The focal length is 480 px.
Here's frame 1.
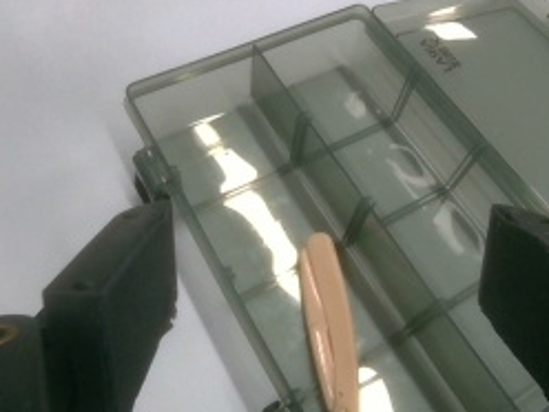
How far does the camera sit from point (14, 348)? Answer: I'd estimate 2.5 in.
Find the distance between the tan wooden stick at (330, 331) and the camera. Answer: 7.8 in or so.
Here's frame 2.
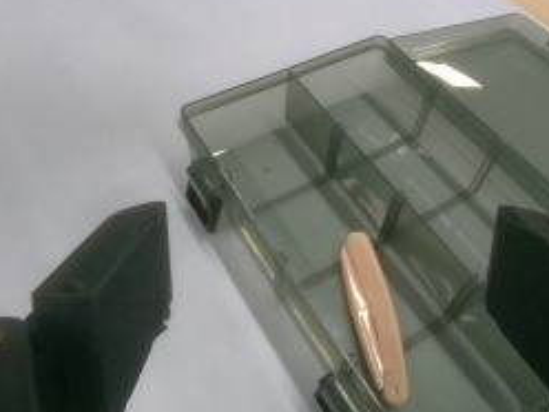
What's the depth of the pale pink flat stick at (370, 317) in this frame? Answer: The depth is 8.4 in.
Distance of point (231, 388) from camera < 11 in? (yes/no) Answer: Yes
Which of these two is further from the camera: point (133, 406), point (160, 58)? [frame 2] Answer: Point (160, 58), by depth.
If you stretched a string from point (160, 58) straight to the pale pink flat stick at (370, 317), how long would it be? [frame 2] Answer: Around 8.8 in, point to point.
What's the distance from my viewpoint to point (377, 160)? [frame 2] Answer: The camera is 10.9 in from point (377, 160).
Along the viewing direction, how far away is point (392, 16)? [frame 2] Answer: 14.1 in, roughly.
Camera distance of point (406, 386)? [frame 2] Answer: Approximately 7.7 in.
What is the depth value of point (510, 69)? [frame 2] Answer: It's roughly 12.6 in from the lens.
